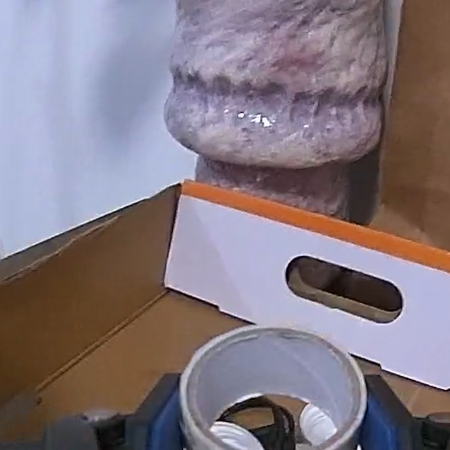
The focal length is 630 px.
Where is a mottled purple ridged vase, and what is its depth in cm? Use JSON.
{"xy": [279, 44], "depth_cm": 31.8}
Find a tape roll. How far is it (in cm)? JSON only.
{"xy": [241, 364], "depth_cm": 13.9}
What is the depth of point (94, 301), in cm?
33.2
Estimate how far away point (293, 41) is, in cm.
31.9
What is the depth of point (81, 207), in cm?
67.9
